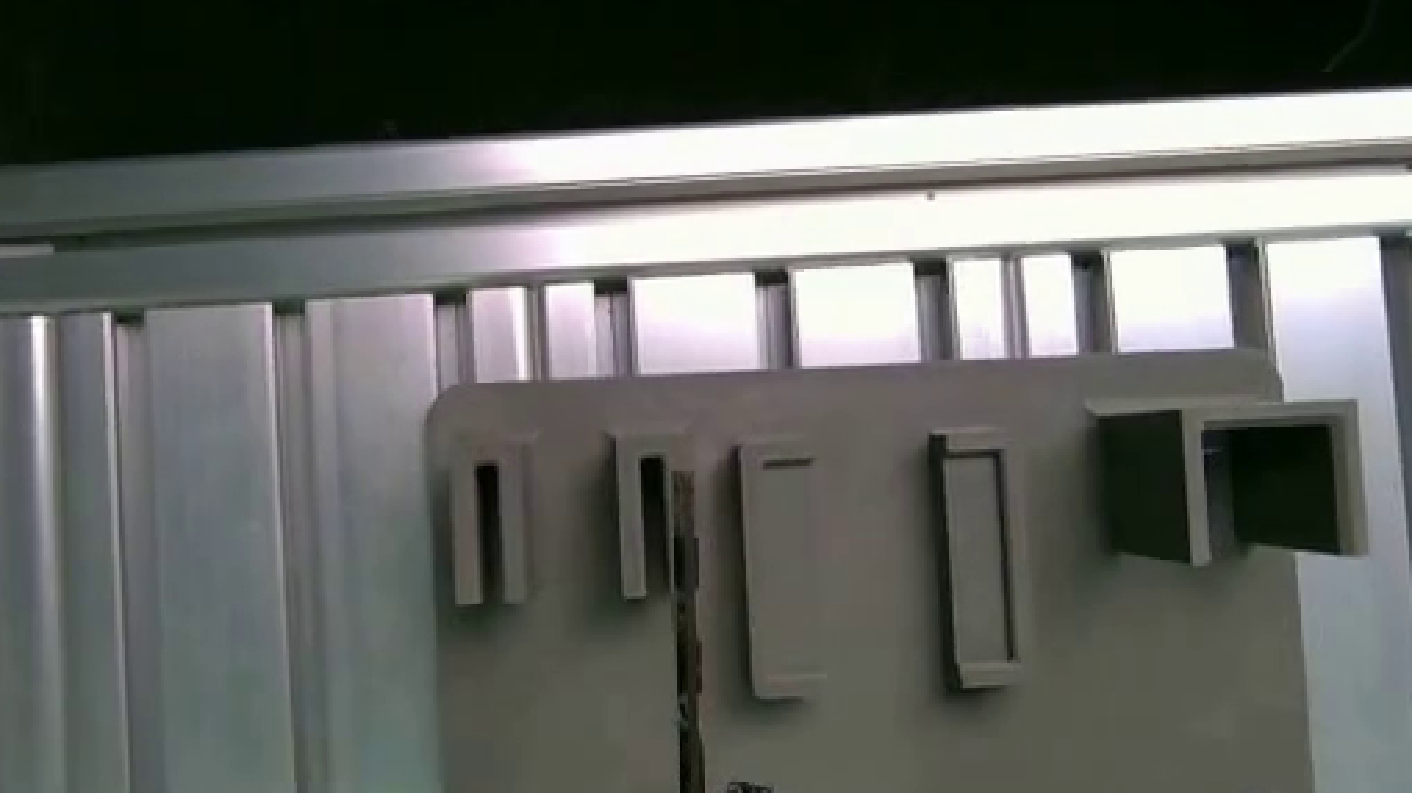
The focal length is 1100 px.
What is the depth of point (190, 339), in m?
0.27
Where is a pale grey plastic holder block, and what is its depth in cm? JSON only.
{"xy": [963, 686], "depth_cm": 25.0}
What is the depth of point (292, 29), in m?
1.06
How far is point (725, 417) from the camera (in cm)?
26.2
